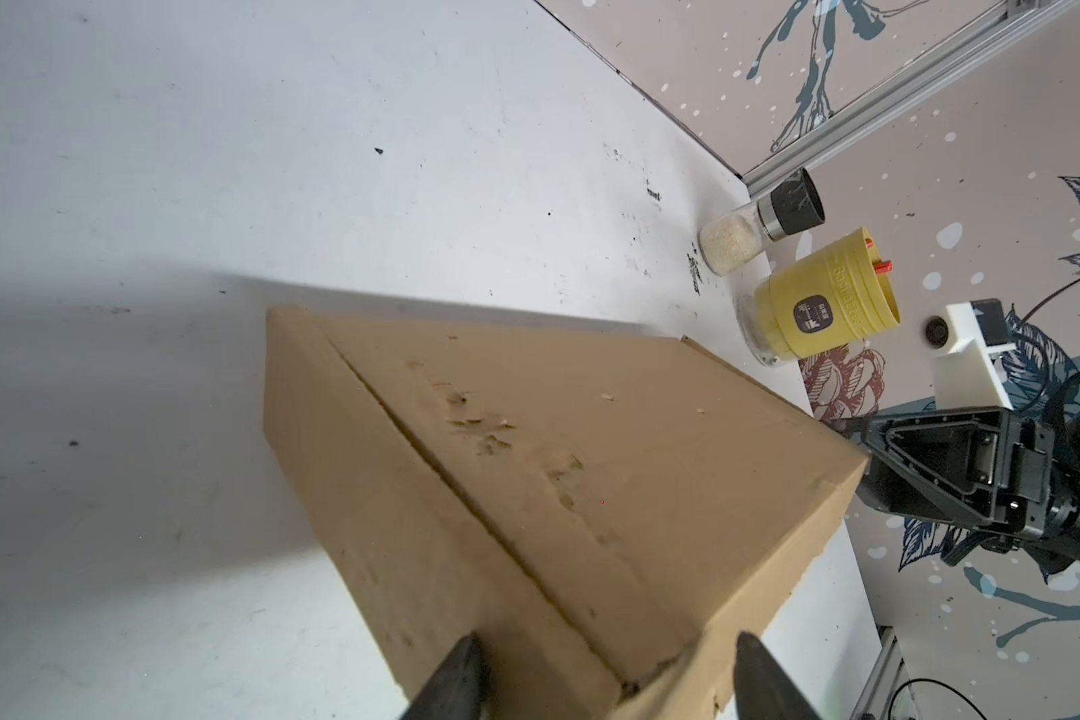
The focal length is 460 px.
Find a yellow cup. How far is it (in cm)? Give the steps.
Position in the image: (823, 301)
Endpoints: (802, 259), (835, 346)
Size in pixels = sqrt((835 - 802)**2 + (346 - 259)**2) = 93 px
Actual size ~ 10.4 cm
Depth = focal length * actual size / size in pixels = 460 * 10.4 / 93 = 51.4 cm
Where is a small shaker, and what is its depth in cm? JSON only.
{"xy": [787, 212], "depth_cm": 48.9}
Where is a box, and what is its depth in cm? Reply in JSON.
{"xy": [566, 493], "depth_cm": 11.9}
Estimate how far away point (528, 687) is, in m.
0.08
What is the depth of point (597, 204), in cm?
40.5
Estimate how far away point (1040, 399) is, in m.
0.59
